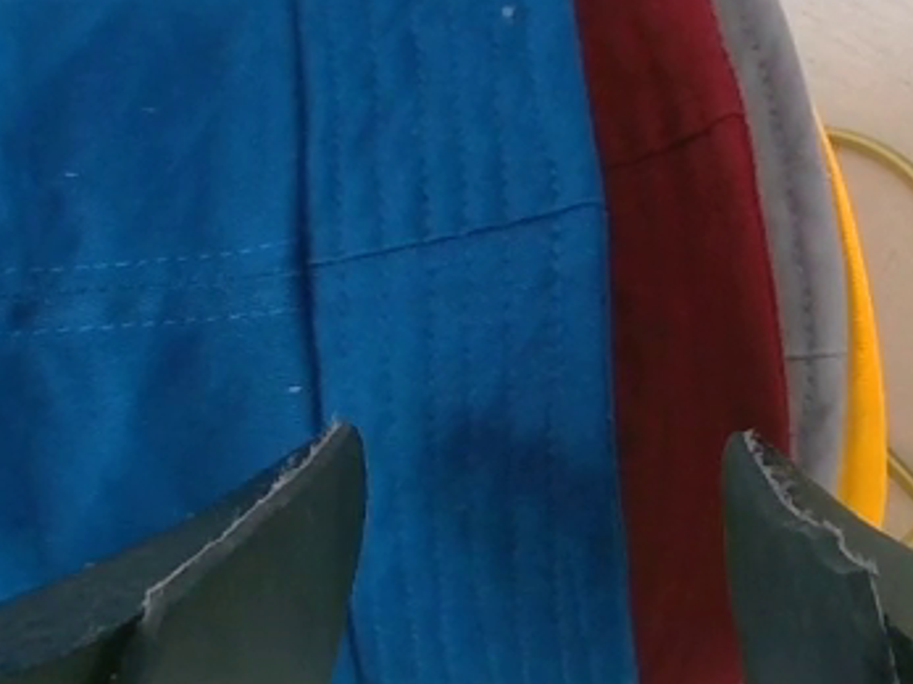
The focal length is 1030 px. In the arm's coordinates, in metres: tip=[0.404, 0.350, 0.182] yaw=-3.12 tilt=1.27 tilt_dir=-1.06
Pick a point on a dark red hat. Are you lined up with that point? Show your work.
Dark red hat: pixel (698, 345)
Spot straight below the gripper: (605, 452)
Gap right in the image ≈ 0.001 m
Gap up in the image ≈ 0.018 m
Image right, in the arm's axes = (cos(yaw), sin(yaw)) = (cos(-3.12), sin(-3.12)) = (-1.000, -0.022)
Image up, in the arm's axes = (-sin(yaw), cos(yaw)) = (0.022, -1.000)
Move = gap right × image right + gap up × image up = 0.001 × (-1.000, -0.022) + 0.018 × (0.022, -1.000) = (-0.001, -0.018) m
Goal = tip + move = (0.404, 0.350) + (-0.001, -0.018) = (0.403, 0.332) m
Length of the move = √((-0.001)² + (-0.018)²) = 0.018 m
Lined up (within 0.02 m)? 0.018 < 0.02, so yes
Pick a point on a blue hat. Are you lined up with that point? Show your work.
Blue hat: pixel (106, 217)
Spot straight below the gripper: (605, 452)
Gap right in the image ≈ -0.047 m
Gap up in the image ≈ 0.037 m
Image right, in the arm's axes = (cos(yaw), sin(yaw)) = (cos(-3.12), sin(-3.12)) = (-1.000, -0.022)
Image up, in the arm's axes = (-sin(yaw), cos(yaw)) = (0.022, -1.000)
Move = gap right × image right + gap up × image up = -0.047 × (-1.000, -0.022) + 0.037 × (0.022, -1.000) = (0.048, -0.036) m
Goal = tip + move = (0.404, 0.350) + (0.048, -0.036) = (0.452, 0.314) m
Length of the move = √(0.048² + (-0.036)²) = 0.060 m
Lined up (within 0.02 m)? 0.060 ≥ 0.02, so no
